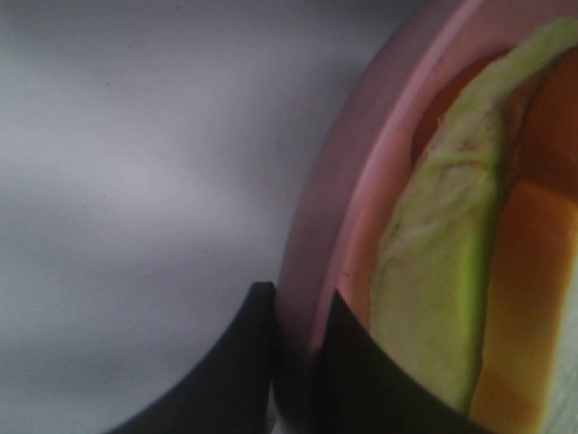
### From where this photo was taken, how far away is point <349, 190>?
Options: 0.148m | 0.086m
0.086m

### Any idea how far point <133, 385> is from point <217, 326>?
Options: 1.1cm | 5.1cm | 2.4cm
5.1cm

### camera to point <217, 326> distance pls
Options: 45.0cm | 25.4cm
25.4cm

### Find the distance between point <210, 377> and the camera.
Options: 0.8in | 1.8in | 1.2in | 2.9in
2.9in

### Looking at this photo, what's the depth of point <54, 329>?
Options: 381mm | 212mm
212mm

